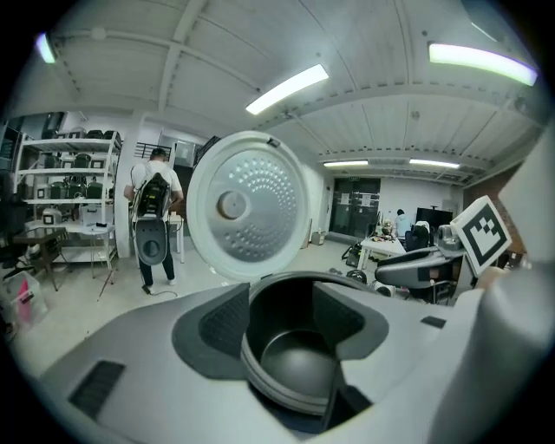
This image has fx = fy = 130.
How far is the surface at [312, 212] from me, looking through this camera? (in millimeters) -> It's 4117 mm away.
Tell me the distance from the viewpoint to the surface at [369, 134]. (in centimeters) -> Its depth is about 216.6 cm.
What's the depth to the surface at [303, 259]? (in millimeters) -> It's about 2833 mm away.
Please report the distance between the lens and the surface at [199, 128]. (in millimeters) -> It's about 2158 mm away.
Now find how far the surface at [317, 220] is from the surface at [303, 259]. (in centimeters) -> They're about 200.1 cm apart.
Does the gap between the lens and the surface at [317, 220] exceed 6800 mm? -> no
